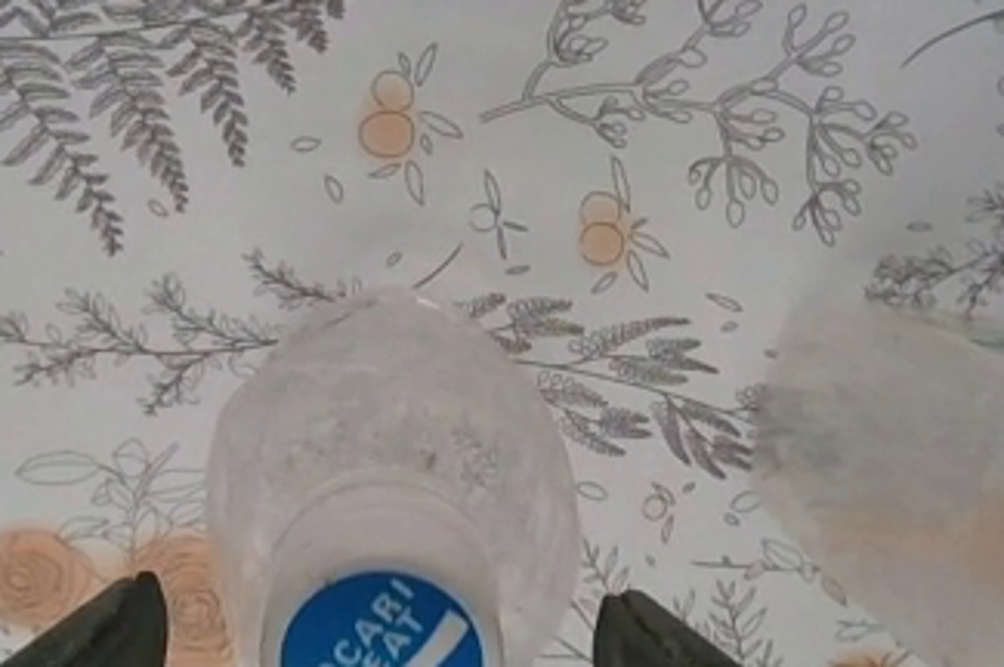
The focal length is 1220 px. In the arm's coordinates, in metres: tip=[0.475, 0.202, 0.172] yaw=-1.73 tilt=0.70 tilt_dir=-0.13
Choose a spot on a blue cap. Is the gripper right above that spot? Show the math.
Blue cap: at (378, 659)
Spot straight below the gripper: (377, 608)
Error right in the image ≈ 0.000 m
Error up in the image ≈ -0.004 m
Image right, in the arm's axes = (cos(yaw), sin(yaw)) = (cos(-1.73), sin(-1.73)) = (-0.159, -0.987)
Image up, in the arm's axes = (-sin(yaw), cos(yaw)) = (0.987, -0.159)
Move = error right · image right + error up · image up = 0.000 · (-0.159, -0.987) + (-0.004) · (0.987, -0.159) = (-0.004, 0.001) m
Goal = tip + move = (0.475, 0.202) + (-0.004, 0.001) = (0.471, 0.203) m
Distance to move = √((-0.004)² + 0.001²) = 0.004 m
Lined up (within 0.02 m)? 0.004 < 0.02, so yes
